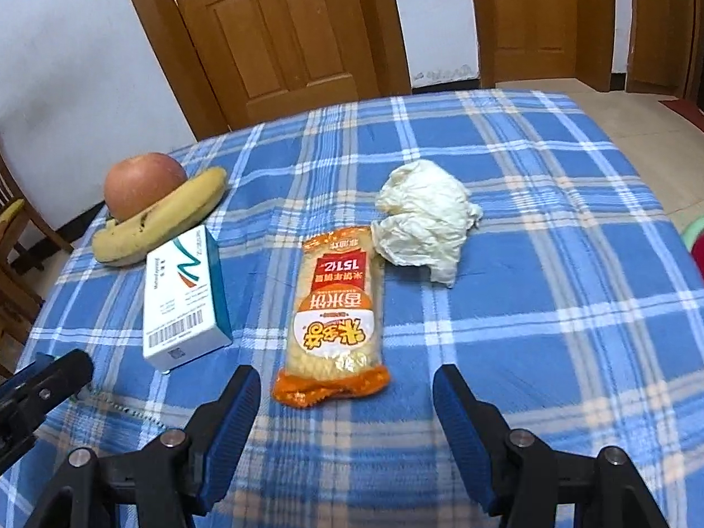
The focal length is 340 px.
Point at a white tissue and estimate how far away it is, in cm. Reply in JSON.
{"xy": [429, 211], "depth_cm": 15.2}
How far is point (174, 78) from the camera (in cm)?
112.3
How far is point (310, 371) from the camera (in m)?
0.138
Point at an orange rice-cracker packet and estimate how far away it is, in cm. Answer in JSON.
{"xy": [332, 355], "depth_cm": 13.7}
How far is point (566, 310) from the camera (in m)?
0.144
